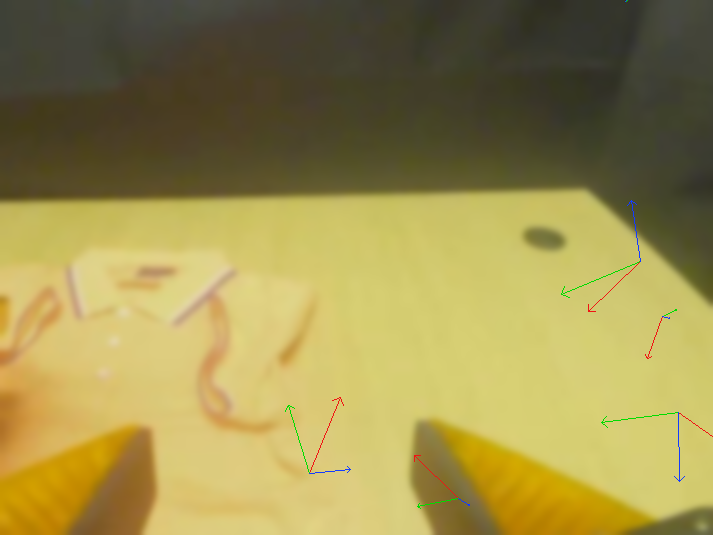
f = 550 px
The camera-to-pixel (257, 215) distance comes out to 67.1 cm.
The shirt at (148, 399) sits 38.7 cm from the camera.
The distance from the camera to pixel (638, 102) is 65.5 cm.
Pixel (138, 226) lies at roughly 62.9 cm from the camera.
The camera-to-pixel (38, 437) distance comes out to 33.5 cm.
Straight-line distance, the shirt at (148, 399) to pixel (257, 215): 34.7 cm.
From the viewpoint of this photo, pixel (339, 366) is 44.7 cm away.
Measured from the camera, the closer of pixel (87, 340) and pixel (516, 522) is pixel (516, 522).
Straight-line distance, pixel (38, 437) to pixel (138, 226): 36.2 cm.
